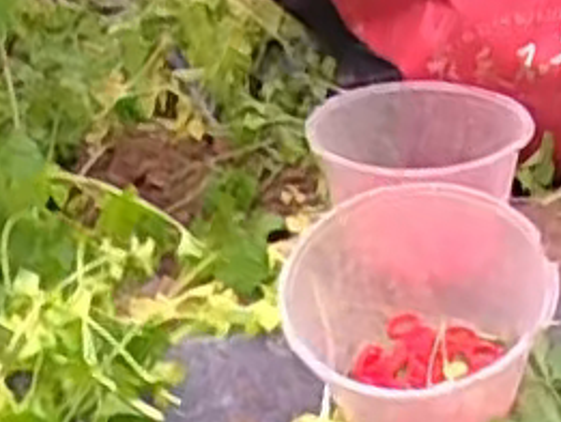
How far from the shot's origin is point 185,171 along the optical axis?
1.239m

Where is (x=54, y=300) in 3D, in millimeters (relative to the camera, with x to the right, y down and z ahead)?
(-148, 58, 825)

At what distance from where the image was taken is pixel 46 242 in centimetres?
91.4

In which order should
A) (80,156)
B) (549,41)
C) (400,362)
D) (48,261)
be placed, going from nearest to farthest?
(400,362) → (48,261) → (549,41) → (80,156)

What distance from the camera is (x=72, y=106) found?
4.326 feet

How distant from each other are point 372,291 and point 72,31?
0.813 metres

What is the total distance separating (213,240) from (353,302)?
0.466 feet

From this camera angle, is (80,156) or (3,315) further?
(80,156)

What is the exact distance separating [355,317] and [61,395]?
0.649 feet

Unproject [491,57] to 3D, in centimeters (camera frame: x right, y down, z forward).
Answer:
(17.6, -12.8, 101.4)

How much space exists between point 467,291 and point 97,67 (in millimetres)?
700

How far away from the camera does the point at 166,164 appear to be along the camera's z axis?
1.250m

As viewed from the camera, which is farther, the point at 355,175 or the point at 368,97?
the point at 368,97

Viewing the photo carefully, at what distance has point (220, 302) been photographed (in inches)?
33.96

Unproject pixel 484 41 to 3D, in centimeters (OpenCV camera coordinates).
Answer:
(16.9, -14.0, 100.6)

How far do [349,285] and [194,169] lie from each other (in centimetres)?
45.1

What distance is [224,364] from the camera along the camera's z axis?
2.729ft

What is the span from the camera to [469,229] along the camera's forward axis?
2.623 ft

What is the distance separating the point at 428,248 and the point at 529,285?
0.091 meters

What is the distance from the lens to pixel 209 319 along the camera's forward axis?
85.6 cm

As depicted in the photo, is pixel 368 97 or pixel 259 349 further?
pixel 368 97

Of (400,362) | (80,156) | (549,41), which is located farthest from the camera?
(80,156)

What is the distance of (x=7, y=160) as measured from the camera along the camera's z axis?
3.070ft
